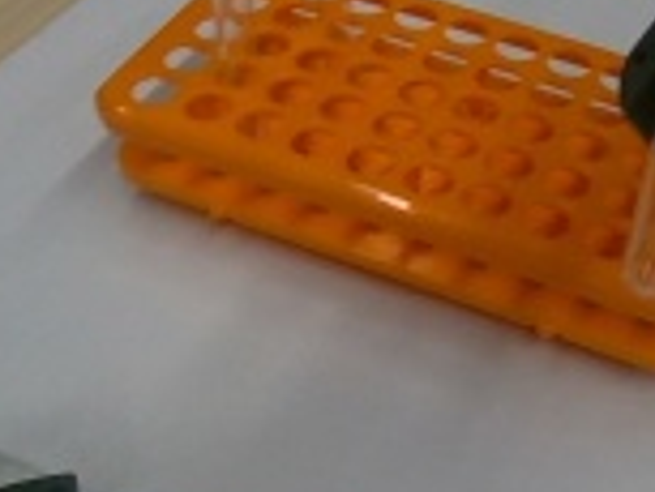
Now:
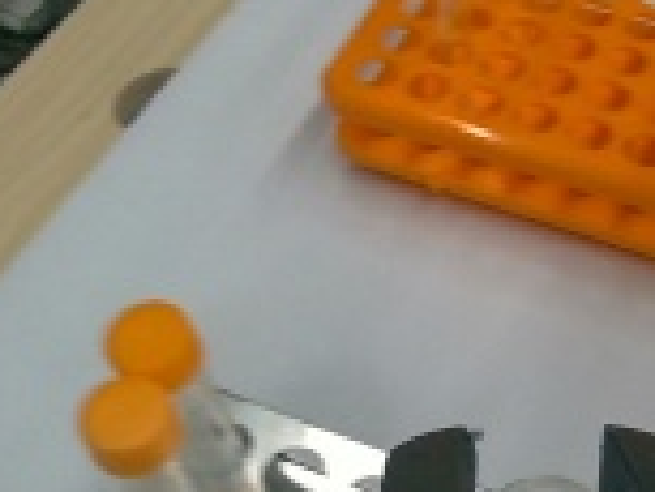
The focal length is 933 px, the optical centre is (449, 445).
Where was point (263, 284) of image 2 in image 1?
[20, 308]
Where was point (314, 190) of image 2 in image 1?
[95, 214]
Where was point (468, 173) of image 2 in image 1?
[253, 201]
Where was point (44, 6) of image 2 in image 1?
out of view
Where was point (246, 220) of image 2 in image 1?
[14, 241]
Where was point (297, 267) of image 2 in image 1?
[61, 292]
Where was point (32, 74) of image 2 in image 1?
out of view
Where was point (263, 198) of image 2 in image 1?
[37, 220]
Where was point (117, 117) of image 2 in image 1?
out of view
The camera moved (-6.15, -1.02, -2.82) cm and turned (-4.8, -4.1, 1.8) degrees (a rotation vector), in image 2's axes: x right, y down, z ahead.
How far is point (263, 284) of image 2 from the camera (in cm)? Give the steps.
Match in image 1: (20, 308)
Lens distortion: small
Without the rotation = (20, 308) rotated by (4.8, 4.1, -1.8) degrees = (88, 245)
Disparity in x = 88 - 263 = -175 px
Pixels from centre = 88 - 449 = -361 px
Depth = (focal length * move right - pixels from centre * move ahead) / disparity = (933 * (-6.15) - (-361) * (-2.82)) / (-175) = (-5737.95 - 1018.02) / (-175) = -6755.97 / (-175) = 38.6 cm
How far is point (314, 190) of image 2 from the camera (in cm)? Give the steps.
Match in image 1: (95, 214)
Lens distortion: small
Without the rotation = (95, 214) rotated by (4.8, 4.1, -1.8) degrees = (154, 146)
Disparity in x = 154 - 314 = -160 px
Pixels from centre = 154 - 449 = -295 px
Depth = (focal length * move right - pixels from centre * move ahead) / disparity = (933 * (-6.15) - (-295) * (-2.82)) / (-160) = (-5737.95 - 831.9) / (-160) = -6569.85 / (-160) = 41.1 cm
